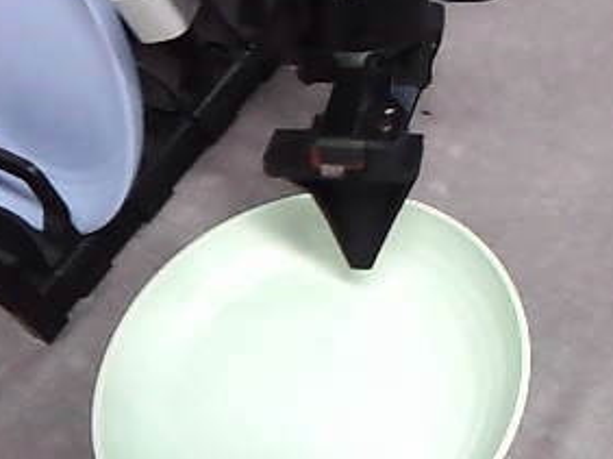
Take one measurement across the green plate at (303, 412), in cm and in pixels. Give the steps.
Physical size ≈ 19.8 cm
Edges: (99, 383), (522, 408)
Apparent size = sqrt((522 - 99)^2 + (408 - 383)^2) = 424 px
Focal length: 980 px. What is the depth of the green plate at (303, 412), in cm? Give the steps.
Distance = focal length * physical size / apparent size = 980 * 19.8 / 424 = 45.8 cm
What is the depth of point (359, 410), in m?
0.45
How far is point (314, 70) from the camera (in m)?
0.43
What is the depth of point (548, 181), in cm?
49.9
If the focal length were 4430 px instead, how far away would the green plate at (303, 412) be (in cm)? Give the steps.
Distance = focal length * physical size / apparent size = 4430 * 19.8 / 424 = 206.9 cm
